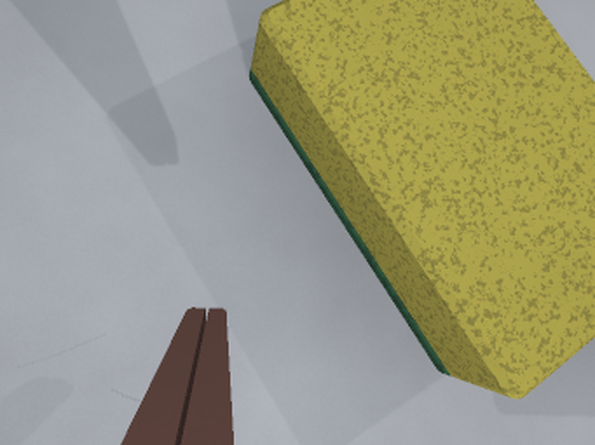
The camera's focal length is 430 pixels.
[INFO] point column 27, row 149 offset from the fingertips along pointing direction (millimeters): 44
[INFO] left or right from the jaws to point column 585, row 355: right
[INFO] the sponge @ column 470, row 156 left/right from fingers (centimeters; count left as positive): -6.4
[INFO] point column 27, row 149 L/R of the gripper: left
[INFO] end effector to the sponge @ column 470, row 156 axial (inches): 0.9
